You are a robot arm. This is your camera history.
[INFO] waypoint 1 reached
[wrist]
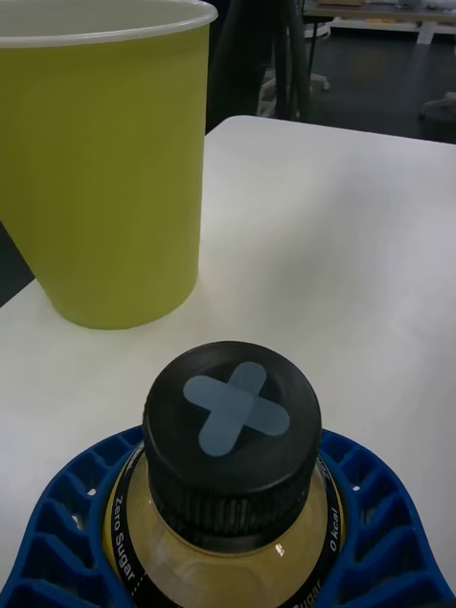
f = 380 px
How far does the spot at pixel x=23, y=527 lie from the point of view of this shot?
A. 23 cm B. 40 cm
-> A. 23 cm
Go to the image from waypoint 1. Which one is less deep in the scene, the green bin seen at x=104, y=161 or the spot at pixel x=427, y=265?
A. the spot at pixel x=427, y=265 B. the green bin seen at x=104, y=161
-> B. the green bin seen at x=104, y=161
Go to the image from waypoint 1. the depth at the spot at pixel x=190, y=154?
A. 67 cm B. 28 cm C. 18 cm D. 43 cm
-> B. 28 cm
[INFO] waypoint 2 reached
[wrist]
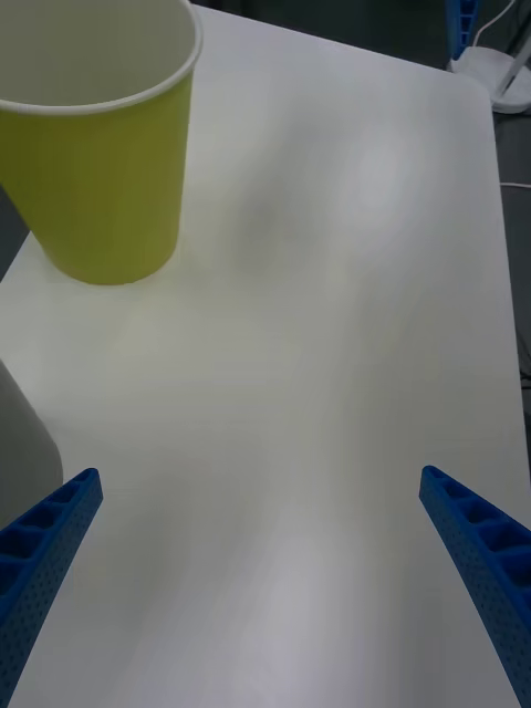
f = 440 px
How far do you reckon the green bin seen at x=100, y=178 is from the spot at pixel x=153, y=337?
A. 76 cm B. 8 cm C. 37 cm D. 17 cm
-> D. 17 cm
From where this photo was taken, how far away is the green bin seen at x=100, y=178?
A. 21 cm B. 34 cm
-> B. 34 cm
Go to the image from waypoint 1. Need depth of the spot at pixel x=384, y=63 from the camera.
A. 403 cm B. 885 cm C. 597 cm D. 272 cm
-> A. 403 cm
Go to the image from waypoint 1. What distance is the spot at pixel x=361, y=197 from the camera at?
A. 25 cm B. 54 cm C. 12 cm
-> B. 54 cm
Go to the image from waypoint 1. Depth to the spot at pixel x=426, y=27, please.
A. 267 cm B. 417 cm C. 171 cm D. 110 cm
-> B. 417 cm
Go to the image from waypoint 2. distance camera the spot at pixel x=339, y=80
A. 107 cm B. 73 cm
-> B. 73 cm
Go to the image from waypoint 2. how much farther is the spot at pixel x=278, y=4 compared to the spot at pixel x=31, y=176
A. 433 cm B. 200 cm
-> B. 200 cm
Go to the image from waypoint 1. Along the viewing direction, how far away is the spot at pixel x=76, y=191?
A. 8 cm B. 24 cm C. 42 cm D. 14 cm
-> B. 24 cm
